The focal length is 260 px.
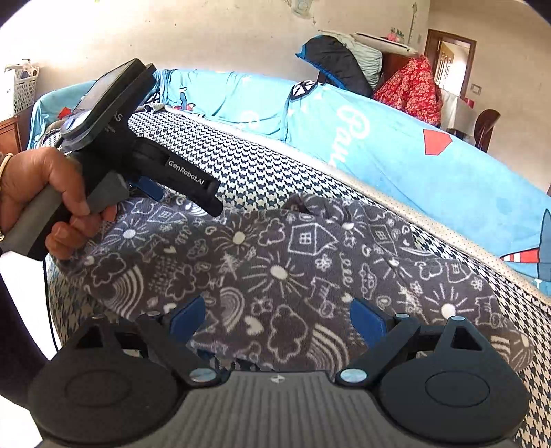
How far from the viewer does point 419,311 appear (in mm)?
206

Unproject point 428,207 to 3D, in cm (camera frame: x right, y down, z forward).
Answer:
(28.2, -6.0, 41.7)

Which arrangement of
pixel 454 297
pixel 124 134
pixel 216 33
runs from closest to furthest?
pixel 124 134 → pixel 454 297 → pixel 216 33

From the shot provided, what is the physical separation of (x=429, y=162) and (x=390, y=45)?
117.2cm

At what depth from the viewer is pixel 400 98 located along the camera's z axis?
1.115m

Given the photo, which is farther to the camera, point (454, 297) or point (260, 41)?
point (260, 41)

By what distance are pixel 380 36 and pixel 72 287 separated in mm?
2789

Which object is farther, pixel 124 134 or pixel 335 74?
pixel 335 74

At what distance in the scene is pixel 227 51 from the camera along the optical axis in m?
1.279

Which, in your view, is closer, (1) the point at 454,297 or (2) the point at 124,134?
(2) the point at 124,134

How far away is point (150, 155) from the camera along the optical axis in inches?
6.96

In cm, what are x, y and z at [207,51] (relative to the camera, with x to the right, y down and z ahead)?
(-42.7, -114.5, 121.3)

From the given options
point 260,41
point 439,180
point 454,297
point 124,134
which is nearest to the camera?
point 124,134

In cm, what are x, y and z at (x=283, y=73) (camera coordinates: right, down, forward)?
(4.5, -119.0, 156.6)

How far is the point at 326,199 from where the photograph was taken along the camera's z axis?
28.4 centimetres

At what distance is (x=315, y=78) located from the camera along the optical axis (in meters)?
1.712

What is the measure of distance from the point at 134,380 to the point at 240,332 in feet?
0.465

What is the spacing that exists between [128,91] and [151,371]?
189mm

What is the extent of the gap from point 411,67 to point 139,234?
4.809ft

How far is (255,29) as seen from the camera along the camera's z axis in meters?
1.260

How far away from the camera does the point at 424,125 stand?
40.6 cm

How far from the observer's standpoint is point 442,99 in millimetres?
1075

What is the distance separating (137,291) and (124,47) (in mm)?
1503
